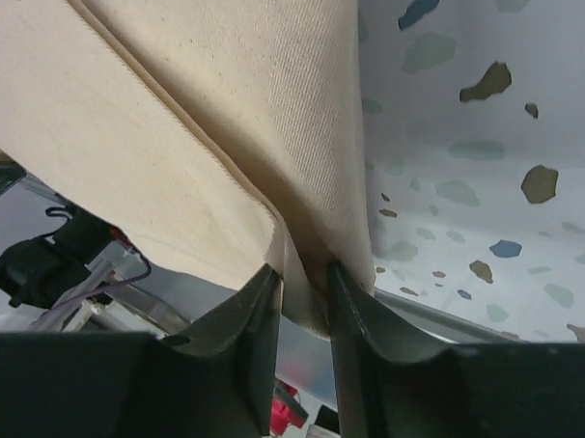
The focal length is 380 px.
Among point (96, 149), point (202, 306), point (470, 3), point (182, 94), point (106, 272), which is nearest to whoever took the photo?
point (470, 3)

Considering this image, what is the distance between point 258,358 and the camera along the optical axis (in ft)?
0.293

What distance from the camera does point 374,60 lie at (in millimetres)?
142

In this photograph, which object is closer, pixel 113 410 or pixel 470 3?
pixel 113 410

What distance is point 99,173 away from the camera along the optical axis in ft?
0.631

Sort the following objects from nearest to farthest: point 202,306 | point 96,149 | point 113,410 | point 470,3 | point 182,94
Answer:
point 113,410
point 470,3
point 182,94
point 96,149
point 202,306

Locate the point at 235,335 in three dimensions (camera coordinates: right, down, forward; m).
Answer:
(-0.011, 0.023, 0.075)

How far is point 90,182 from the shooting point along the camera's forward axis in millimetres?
204

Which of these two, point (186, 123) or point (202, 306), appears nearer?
point (186, 123)

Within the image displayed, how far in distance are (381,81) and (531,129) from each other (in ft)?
0.185

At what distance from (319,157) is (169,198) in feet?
0.268

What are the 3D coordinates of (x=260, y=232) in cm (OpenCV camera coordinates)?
(-1.2, 0.5, 14.6)

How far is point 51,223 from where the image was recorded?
0.812m

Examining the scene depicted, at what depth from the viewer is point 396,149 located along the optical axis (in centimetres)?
16.9

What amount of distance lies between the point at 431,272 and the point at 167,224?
154mm

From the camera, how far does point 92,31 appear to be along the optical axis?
0.140 m

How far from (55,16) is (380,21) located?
0.395ft

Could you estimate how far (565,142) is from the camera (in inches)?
4.90

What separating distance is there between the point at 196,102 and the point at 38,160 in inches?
5.11

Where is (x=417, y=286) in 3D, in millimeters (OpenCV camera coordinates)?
(83, 45, 248)

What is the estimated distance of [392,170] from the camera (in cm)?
18.0

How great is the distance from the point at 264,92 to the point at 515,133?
9.0 cm
